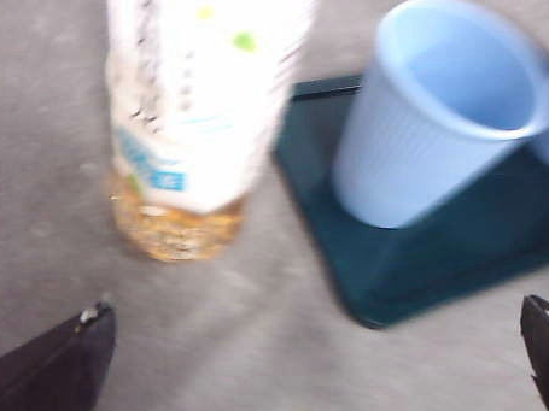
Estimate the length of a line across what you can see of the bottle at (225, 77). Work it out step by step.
Real size ≈ 6.4 cm
Edge pixels: (106, 77), (291, 77)
Apparent size = 291 - 106 = 185 px
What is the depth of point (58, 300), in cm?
24.9
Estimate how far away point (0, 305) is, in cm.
24.1
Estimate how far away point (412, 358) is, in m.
0.283
